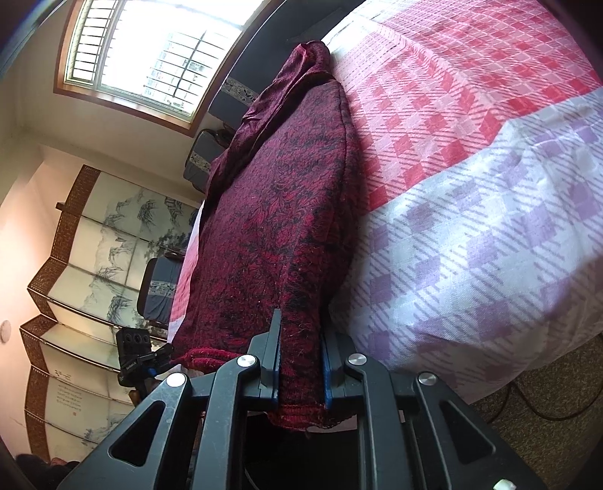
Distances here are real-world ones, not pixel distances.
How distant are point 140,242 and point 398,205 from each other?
231.3 cm

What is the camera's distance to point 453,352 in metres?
0.064

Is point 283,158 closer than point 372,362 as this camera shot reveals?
No

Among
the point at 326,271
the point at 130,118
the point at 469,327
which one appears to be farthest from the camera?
the point at 130,118

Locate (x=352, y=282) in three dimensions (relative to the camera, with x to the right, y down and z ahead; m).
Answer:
(0.027, 0.014, 0.116)

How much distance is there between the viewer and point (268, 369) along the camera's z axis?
0.075 meters

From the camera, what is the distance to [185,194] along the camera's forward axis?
2104 mm

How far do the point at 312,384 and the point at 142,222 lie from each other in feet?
7.685

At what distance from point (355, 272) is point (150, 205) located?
236.4 centimetres

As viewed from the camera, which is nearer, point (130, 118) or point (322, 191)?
point (322, 191)

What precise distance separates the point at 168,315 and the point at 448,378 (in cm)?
180.2

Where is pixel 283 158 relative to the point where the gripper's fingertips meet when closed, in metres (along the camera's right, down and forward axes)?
(-0.018, -0.132, 0.086)

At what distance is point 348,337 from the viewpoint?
92mm

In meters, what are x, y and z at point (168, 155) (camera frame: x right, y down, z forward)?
(-1.222, -0.919, 1.742)

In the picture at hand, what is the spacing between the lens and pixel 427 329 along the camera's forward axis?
0.075 meters

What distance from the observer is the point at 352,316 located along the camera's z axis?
0.109 meters

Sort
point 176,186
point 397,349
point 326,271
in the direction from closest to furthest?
point 397,349 < point 326,271 < point 176,186

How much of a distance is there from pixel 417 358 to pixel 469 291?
3.2 centimetres

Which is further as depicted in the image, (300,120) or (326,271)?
(300,120)

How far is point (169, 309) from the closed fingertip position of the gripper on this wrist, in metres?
1.726

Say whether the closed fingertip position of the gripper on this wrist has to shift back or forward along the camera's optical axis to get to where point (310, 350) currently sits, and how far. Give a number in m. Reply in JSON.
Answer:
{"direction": "back", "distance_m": 0.043}

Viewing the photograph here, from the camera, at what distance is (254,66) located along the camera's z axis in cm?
100.9

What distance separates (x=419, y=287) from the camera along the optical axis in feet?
0.278

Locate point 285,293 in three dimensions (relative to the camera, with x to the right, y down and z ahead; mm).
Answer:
(-7, 17, 100)

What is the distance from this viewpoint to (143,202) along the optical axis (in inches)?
72.19

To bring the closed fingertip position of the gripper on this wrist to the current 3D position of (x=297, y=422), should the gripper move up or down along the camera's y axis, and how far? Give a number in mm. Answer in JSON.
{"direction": "down", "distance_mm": 28}

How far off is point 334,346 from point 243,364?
35 mm
